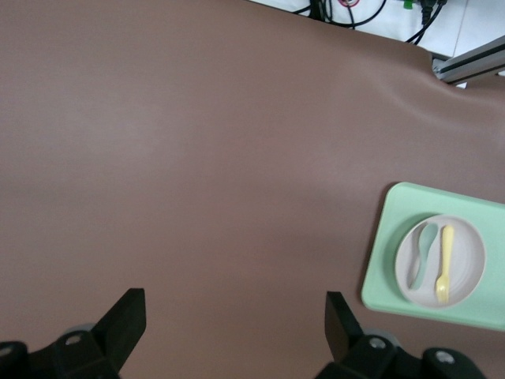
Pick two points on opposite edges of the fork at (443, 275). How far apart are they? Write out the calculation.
Actual size ≈ 16.5 cm
Opposite edges: (441, 303), (447, 225)
Size in the image = √((447 - 441)² + (303 - 225)²) = 78 px
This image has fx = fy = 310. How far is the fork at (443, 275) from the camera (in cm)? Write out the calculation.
Distance from the camera = focal length · actual size / size in the image = 310 · 16.5 / 78 = 65.6 cm
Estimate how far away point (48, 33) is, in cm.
51.2
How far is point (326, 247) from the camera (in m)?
0.61
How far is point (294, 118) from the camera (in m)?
0.58
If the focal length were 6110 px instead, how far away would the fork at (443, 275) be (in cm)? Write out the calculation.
Distance from the camera = focal length · actual size / size in the image = 6110 · 16.5 / 78 = 1292.5 cm
